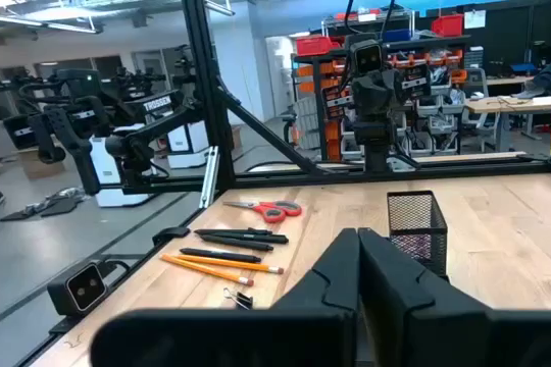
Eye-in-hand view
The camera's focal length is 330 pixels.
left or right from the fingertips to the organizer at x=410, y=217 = right
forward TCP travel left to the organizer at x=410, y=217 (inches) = 9.9
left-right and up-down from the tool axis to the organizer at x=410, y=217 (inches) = right: 3.6, down: 4.6
